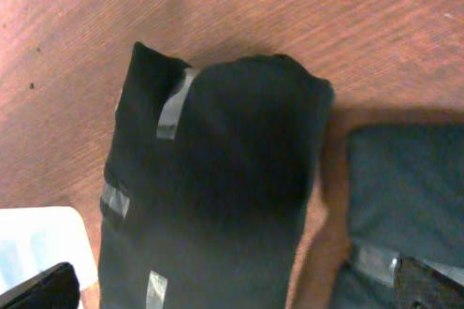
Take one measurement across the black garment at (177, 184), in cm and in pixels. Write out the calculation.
Real span ≈ 12.5 cm
Edge pixels: (104, 168), (304, 213)
Apparent span = √((304 - 104)² + (213 - 168)²) = 205 px
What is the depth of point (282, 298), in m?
0.175
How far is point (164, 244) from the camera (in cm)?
17.2
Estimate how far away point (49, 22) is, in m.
0.276
